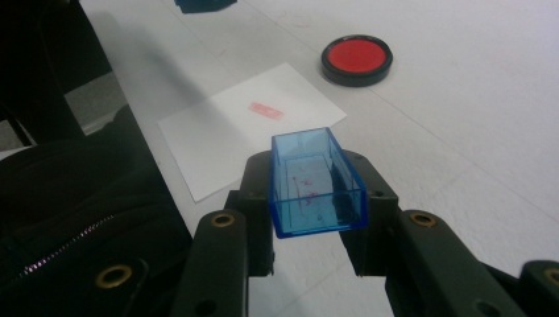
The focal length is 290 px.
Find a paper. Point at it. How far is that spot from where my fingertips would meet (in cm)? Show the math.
Where the fingertips would meet: at (301, 174), depth: about 11.2 cm
Paper: at (220, 131), depth: about 25.9 cm
Ahead = object depth - fingertip depth = 25.9 - 11.2 = 14.7 cm
Right of the fingertips: about -6.1 cm
Down from the fingertips: about -3.0 cm
Straight-line distance = sqrt(ahead^2 + right^2 + down^2) = sqrt(14.7^2 + (-6.1)^2 + (-3.0)^2) = 16.2 cm
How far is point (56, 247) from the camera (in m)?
0.17
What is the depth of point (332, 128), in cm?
24.6
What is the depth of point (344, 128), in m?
0.24
